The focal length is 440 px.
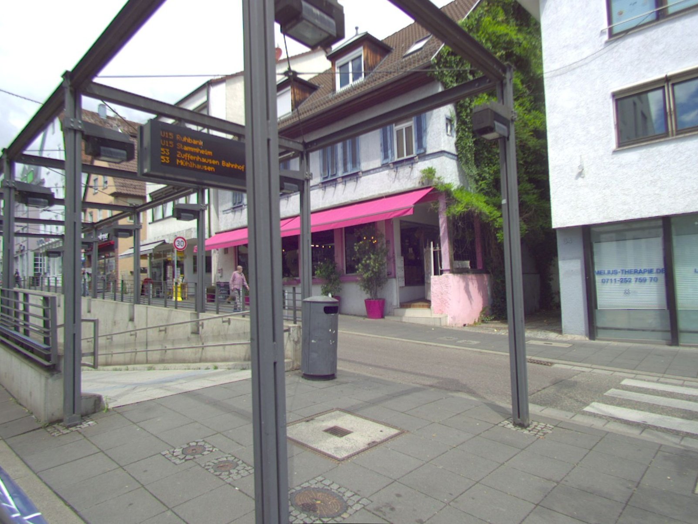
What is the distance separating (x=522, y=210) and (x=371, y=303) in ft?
31.6

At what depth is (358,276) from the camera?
570 inches

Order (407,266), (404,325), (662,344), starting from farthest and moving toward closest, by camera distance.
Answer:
(407,266) → (404,325) → (662,344)

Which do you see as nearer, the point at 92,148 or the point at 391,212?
the point at 92,148

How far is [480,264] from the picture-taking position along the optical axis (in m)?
13.7

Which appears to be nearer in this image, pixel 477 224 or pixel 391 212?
pixel 391 212

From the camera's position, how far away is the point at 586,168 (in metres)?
9.85

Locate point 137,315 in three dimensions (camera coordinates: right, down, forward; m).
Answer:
(-4.77, 1.16, 9.75)

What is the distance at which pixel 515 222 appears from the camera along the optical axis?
4132 mm

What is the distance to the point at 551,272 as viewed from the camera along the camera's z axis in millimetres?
16591

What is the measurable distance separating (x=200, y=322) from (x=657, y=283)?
365 inches

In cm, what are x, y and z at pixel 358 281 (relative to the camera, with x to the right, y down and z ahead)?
(31, 63, 1447)

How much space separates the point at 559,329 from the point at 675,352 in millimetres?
2691

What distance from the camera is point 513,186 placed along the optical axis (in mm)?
4182

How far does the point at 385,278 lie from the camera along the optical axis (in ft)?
45.7

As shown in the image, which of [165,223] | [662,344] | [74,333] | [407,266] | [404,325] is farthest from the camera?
[165,223]

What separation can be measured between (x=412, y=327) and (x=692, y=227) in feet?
20.7

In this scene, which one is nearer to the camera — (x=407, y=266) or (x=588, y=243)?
(x=588, y=243)

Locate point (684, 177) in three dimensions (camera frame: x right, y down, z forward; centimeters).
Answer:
(659, -161, 865)

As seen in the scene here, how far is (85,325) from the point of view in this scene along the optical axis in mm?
12081

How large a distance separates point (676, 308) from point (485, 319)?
5.15m

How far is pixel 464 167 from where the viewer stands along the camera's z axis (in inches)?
528

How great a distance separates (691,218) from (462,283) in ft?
18.1
